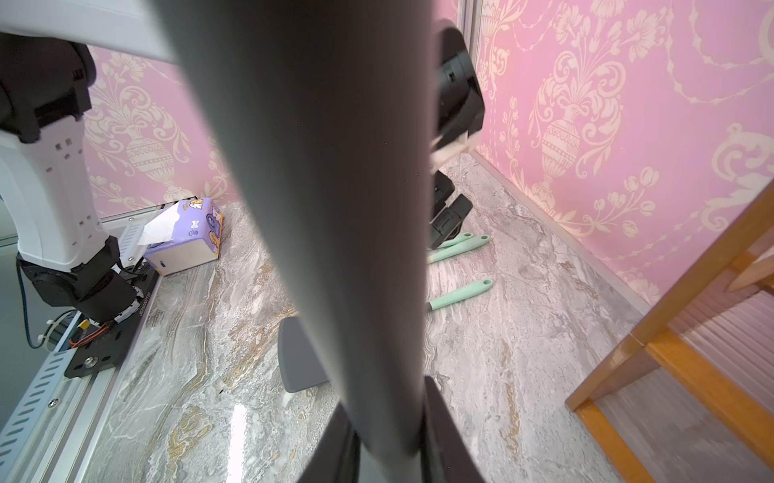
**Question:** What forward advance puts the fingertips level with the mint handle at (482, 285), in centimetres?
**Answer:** About 28.4 centimetres along the axis.

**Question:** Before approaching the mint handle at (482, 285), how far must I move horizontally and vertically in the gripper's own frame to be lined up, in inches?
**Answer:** Shift 5.7 inches to the right and 6.5 inches down.

